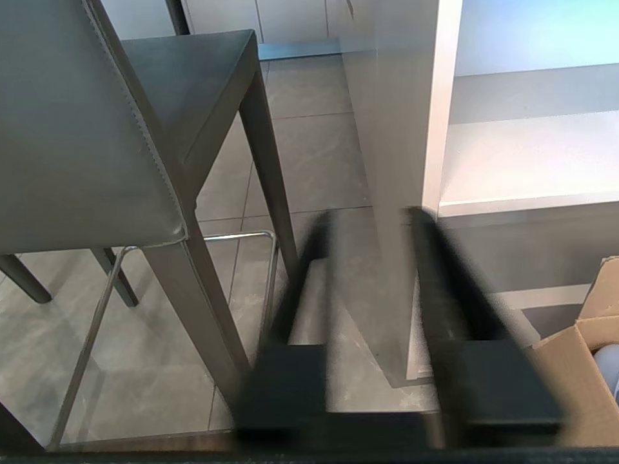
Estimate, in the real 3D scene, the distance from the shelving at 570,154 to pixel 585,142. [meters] My estimate is 0.039 meters.
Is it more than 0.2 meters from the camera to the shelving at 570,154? Yep.
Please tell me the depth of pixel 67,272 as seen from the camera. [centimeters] 106.6 centimeters from the camera.
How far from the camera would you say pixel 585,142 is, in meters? It's 0.473 meters away.
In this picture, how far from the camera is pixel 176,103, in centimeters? Its depth is about 43.2 centimeters.
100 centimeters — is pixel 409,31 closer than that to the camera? Yep.
